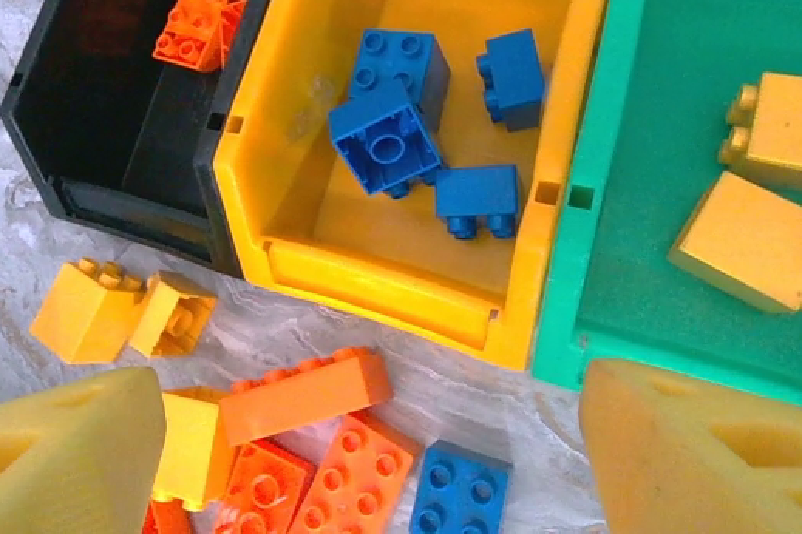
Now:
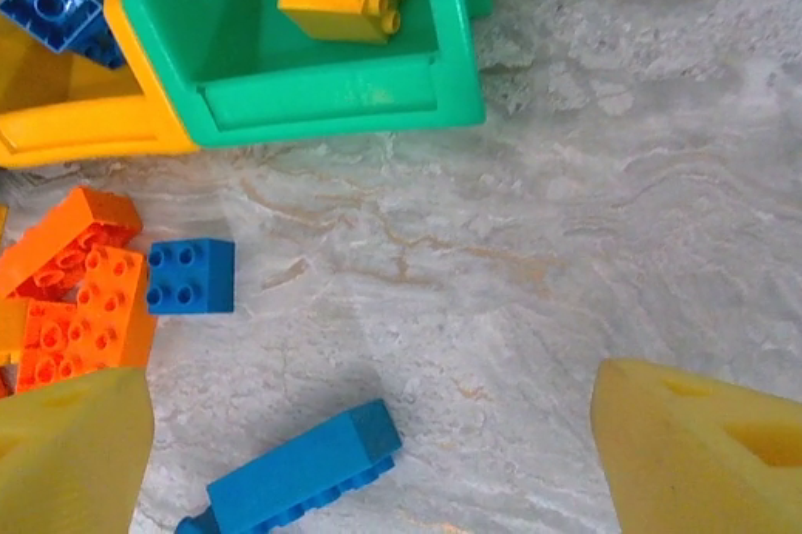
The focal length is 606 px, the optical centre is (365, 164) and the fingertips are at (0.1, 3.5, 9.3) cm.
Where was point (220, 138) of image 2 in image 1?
[573, 387]
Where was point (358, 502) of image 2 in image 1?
out of view
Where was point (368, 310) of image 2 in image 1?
out of view
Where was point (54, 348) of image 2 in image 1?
[267, 507]
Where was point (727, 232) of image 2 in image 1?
out of view
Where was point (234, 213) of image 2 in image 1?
[518, 430]
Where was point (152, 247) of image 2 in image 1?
[426, 449]
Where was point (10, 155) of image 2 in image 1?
[272, 283]
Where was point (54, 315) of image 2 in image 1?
[269, 463]
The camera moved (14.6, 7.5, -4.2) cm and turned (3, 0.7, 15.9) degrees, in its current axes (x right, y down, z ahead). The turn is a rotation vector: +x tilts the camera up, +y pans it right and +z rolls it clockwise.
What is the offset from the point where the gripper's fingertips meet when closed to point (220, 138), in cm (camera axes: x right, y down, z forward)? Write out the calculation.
In image 1: (573, 387)
Lens distortion: small
Without the rotation = (573, 387) rotated by (-3, -0.7, -15.9) degrees = (627, 356)
Shift in x = 627 − 220 = 407 px
Pixels from centre = 627 − 365 = 262 px
Depth = (focal length × move right − pixels from centre × move ahead) ÷ shift = (606 × 14.6 − 262 × (-4.2)) ÷ 407 = (8847.6 − (-1100.4)) ÷ 407 = 9948 ÷ 407 = 24.4 cm
Right of the camera = (x − centre x) × depth ÷ focal length = (220 − 365) × 24.4 ÷ 606 = -5.8 cm
Down from the camera = (y − centre y) × depth ÷ focal length = (138 − 164) × 24.4 ÷ 606 = -1.0 cm
From the fingertips = (right, down, depth) − fingertips = (-5.8, -1.0, 24.4) − (0.1, 3.5, 9.3) = (-5.9, -4.5, 15.1) cm
Is that point where the fingertips would close? no
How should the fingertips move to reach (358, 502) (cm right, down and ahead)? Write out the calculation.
In image 1: out of view, so can't triangulate
Depth by eye ≈ 22.6 cm
Right of the camera ≈ -0.2 cm
Down from the camera ≈ 12.8 cm
From the fingertips = (right, down, depth) − fingertips = (-0.2, 12.8, 22.6) − (0.1, 3.5, 9.3) = (-0.3, 9.3, 13.3) cm
Is that point where the fingertips would close? no
